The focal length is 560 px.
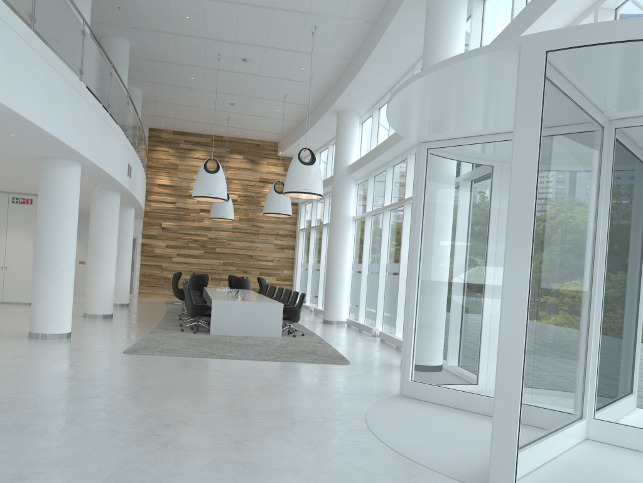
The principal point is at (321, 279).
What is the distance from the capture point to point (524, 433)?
149 inches

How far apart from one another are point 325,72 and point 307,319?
710 cm

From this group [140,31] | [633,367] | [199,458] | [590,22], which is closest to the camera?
[633,367]

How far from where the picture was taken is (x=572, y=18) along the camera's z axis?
5.84m

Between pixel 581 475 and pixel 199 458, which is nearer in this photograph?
pixel 581 475

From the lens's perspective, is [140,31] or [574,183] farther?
[140,31]

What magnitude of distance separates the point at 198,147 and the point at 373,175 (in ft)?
32.4

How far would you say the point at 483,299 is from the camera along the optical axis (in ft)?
20.5

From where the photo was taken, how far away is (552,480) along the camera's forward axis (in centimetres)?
369

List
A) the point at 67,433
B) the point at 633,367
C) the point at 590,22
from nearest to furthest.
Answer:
1. the point at 633,367
2. the point at 67,433
3. the point at 590,22

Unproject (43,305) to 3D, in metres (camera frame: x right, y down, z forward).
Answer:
(-4.72, 0.44, 9.46)

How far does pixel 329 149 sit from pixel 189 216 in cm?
642

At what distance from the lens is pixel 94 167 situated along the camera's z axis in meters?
10.3

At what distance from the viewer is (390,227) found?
540 inches

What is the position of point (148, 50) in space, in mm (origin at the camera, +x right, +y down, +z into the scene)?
(-4330, -5735, 13936)

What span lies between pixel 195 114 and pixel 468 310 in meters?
15.8

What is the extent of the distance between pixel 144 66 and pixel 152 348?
30.5ft

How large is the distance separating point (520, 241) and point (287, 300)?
33.7 ft

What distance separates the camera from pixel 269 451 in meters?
4.44

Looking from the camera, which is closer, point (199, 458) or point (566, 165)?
point (566, 165)

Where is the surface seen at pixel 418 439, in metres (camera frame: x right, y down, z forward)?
(0.88, 1.44, 5.06)

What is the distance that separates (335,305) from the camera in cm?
1601

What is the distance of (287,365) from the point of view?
8.53 m
